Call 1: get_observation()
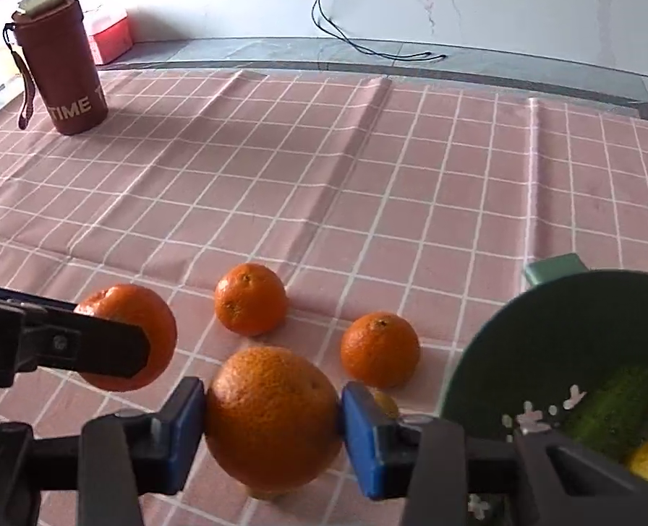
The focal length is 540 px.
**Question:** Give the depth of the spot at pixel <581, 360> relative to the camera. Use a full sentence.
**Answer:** The camera is separated from the spot at pixel <581, 360> by 26.9 cm.

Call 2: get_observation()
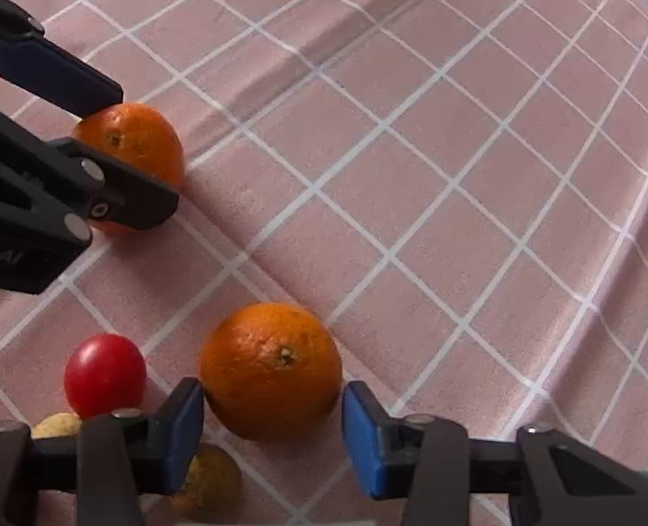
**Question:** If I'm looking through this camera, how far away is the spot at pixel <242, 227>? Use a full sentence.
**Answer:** In camera coordinates, the spot at pixel <242, 227> has a depth of 20.0 cm.

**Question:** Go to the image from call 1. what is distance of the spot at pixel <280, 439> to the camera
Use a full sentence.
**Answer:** The camera sees the spot at pixel <280, 439> at a depth of 11.9 cm.

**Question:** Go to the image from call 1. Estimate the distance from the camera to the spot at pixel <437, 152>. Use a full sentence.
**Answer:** The depth of the spot at pixel <437, 152> is 47.5 cm.

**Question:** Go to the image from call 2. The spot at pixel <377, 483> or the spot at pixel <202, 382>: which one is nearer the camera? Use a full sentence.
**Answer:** Out of the spot at pixel <377, 483> and the spot at pixel <202, 382>, closest to the camera is the spot at pixel <377, 483>.

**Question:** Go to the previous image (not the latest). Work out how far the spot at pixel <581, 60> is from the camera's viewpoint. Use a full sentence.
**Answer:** The camera is separated from the spot at pixel <581, 60> by 149.4 cm.

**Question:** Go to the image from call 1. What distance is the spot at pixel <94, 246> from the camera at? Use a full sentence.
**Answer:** The estimated depth of the spot at pixel <94, 246> from the camera is 41.7 cm.

